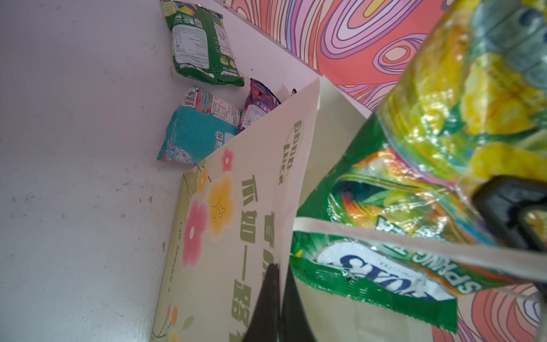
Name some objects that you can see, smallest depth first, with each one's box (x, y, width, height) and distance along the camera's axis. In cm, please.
1. blue snack packet: [157, 106, 81, 59], 27.8 cm
2. purple snack packet: [238, 78, 43, 55], 37.2 cm

